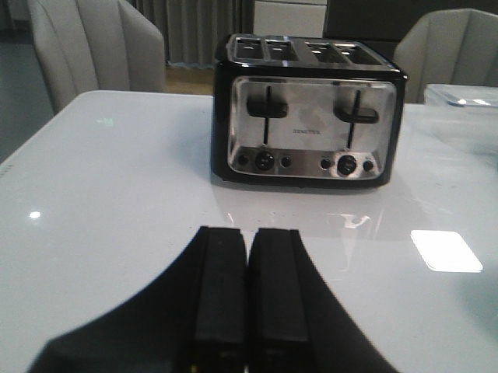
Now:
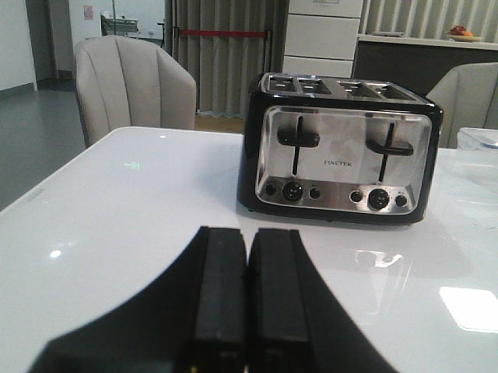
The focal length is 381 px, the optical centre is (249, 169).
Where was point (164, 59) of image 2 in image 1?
[127, 11]
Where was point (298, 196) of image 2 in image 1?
[270, 166]
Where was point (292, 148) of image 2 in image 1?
[262, 118]
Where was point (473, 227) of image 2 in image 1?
[435, 185]
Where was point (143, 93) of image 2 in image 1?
[108, 49]
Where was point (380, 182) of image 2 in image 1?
[348, 148]
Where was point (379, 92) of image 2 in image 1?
[347, 53]
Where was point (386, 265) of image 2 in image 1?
[355, 226]
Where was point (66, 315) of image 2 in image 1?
[47, 298]
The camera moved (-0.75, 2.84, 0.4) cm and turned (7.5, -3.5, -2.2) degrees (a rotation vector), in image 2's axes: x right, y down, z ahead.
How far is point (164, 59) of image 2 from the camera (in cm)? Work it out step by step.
Match in image 1: (127, 11)
Lens distortion: small
With the camera's turn undone = (127, 11) rotated by (-7.5, 3.5, 2.2) degrees = (162, 65)
Disparity in y = 65 - 59 = 6 px, too small to triangulate
Depth by eye ≈ 160.8 cm
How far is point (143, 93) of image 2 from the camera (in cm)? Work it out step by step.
Match in image 1: (108, 49)
Lens distortion: small
With the camera's turn undone = (108, 49) rotated by (-7.5, 3.5, 2.2) degrees = (141, 99)
Disparity in y = 99 - 93 = 6 px, too small to triangulate
Depth by eye ≈ 159.4 cm
